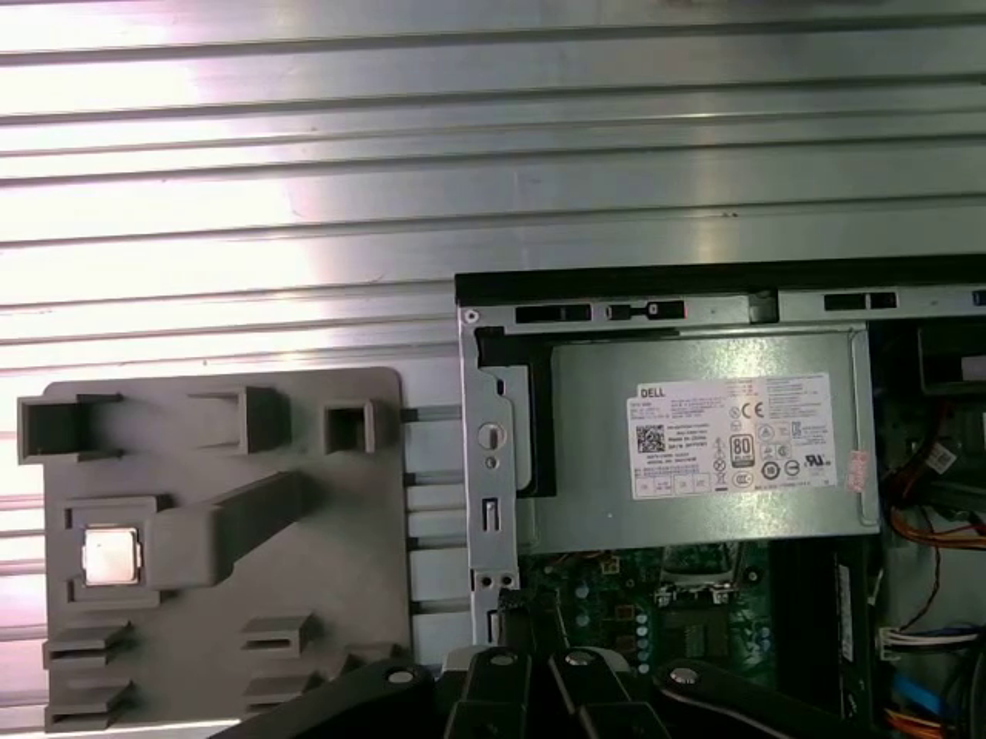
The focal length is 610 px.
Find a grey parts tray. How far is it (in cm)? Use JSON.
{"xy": [224, 511], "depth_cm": 24.7}
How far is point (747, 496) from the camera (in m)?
0.225
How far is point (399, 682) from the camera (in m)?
0.100
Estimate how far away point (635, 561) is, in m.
0.364
